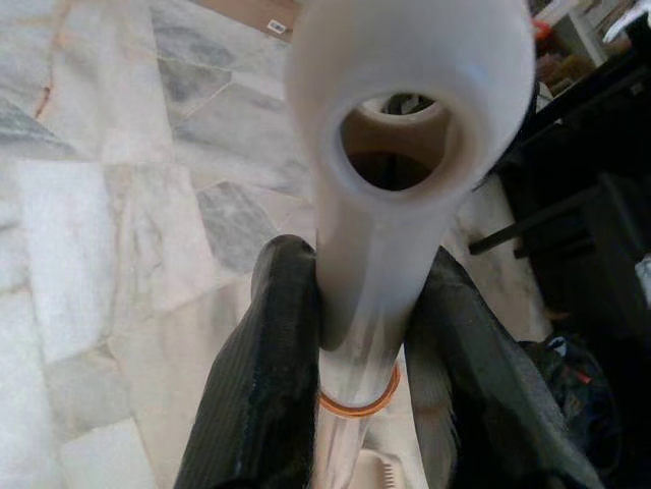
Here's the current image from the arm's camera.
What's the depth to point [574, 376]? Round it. 95 cm.
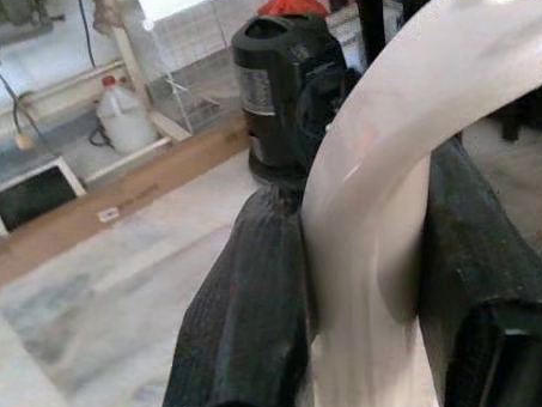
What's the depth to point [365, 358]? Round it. 9 cm.
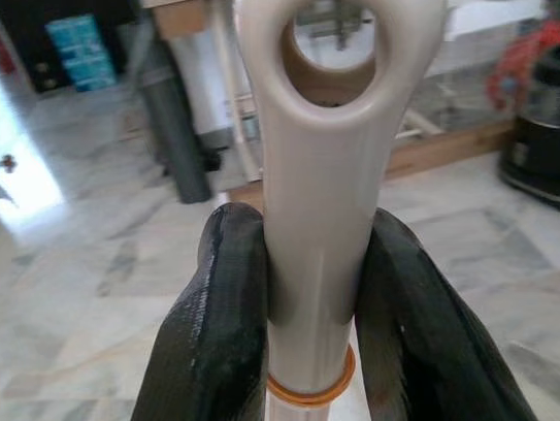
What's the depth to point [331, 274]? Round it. 8 cm.
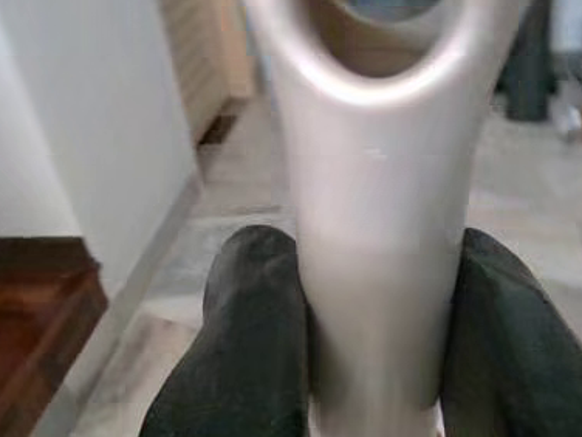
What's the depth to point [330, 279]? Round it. 8 cm.
